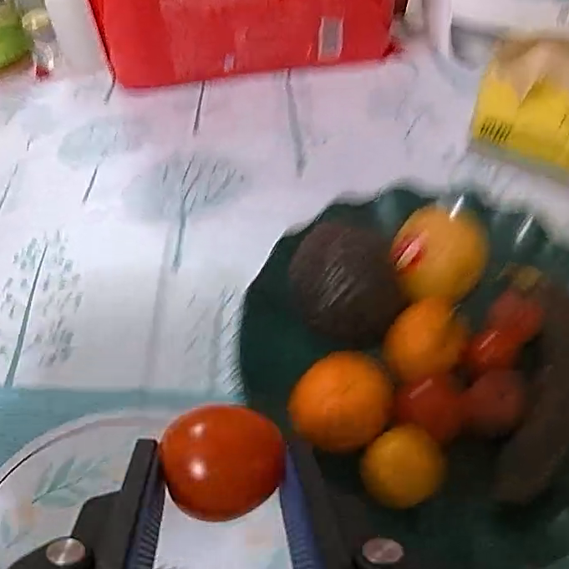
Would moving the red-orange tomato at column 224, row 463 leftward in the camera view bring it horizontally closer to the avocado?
no
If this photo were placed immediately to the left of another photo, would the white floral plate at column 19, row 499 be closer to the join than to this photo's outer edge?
no
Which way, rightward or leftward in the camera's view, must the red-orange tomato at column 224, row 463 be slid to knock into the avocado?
rightward
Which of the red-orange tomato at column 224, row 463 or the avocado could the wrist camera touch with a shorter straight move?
the red-orange tomato
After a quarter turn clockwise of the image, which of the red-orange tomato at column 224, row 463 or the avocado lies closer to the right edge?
the avocado
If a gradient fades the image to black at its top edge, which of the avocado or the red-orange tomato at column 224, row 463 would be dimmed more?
the avocado
